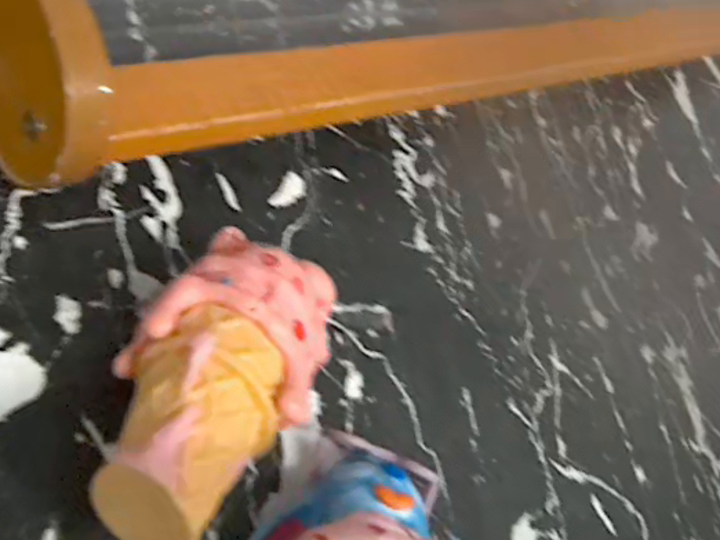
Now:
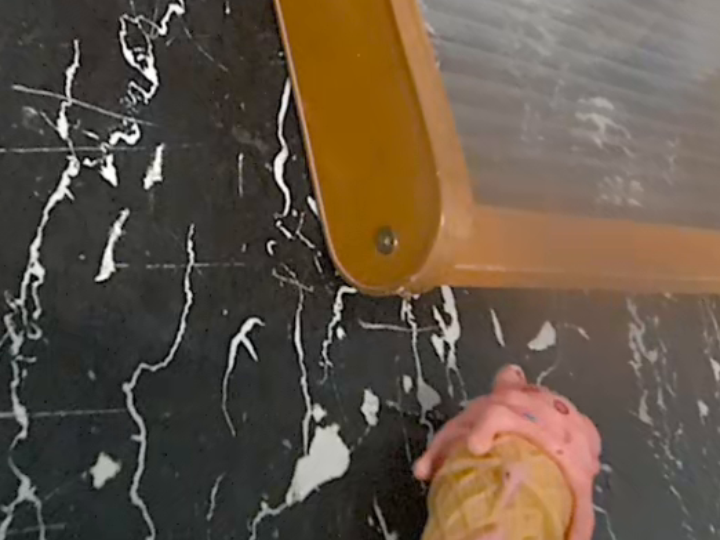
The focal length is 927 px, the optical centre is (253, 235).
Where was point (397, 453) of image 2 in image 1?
[106, 357]
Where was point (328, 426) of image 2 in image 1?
[13, 347]
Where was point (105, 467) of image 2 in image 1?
out of view
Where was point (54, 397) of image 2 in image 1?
out of view
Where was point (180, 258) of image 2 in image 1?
out of view
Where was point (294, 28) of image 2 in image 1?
out of view
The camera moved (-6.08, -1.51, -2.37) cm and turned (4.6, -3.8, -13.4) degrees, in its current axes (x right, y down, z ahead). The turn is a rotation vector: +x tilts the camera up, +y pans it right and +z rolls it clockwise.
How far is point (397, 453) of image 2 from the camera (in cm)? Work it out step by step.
Same point in image 1: (106, 357)
Lens distortion: small, but non-square pixels can throw off triangulation
Depth ≈ 22.8 cm
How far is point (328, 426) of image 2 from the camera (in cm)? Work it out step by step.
Same point in image 1: (13, 347)
Lens distortion: small, but non-square pixels can throw off triangulation
Depth ≈ 21.8 cm
